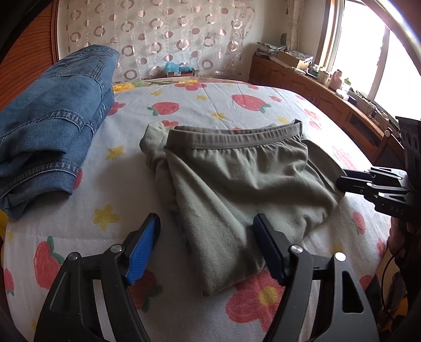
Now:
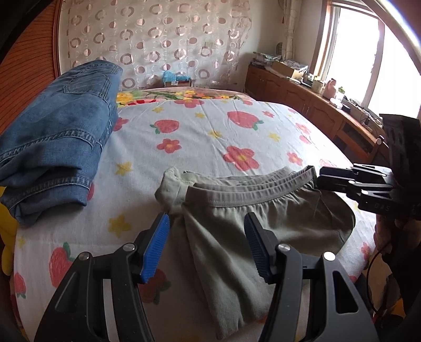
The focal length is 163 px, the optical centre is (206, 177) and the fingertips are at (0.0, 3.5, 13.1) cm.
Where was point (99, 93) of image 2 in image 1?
[90, 74]
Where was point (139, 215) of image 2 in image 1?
[127, 204]
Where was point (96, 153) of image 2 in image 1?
[86, 136]
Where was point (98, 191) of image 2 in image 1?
[85, 178]
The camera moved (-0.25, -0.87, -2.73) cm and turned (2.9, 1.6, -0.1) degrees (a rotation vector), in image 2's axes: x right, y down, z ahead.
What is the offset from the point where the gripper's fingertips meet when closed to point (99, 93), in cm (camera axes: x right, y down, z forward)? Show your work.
In image 1: (90, 74)
Lens distortion: too large to triangulate
Estimated depth ≈ 16.0 cm
Right of the camera ≈ -14.2 cm
Down from the camera ≈ -11.1 cm
Offset = (right, down, depth) - fingertips = (-14.2, -11.1, 16.0) - (0.0, 3.5, 13.1) = (-14.2, -14.6, 2.9) cm
Between the fingers? no
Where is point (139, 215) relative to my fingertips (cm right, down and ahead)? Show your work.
In image 1: (127, 204)
Lens distortion: small
Corrected for the turn = (127, 204) rotated by (-2.9, -1.6, 0.1) degrees = (120, 213)
Disparity in x = 120 - 139 = -19 px
Pixels from centre = 120 - 206 = -86 px
Depth = (focal length · move right - pixels from centre · move ahead) / disparity = (163 · (-0.25) - (-86) · (-2.73)) / (-19) = (-40.75 - 234.78) / (-19) = -275.53 / (-19) = 14.5 cm
Right of the camera ≈ -6.5 cm
Down from the camera ≈ 3.7 cm
Offset = (right, down, depth) - fingertips = (-6.5, 3.7, 14.5) - (0.0, 3.5, 13.1) = (-6.5, 0.2, 1.4) cm
Between the fingers? no
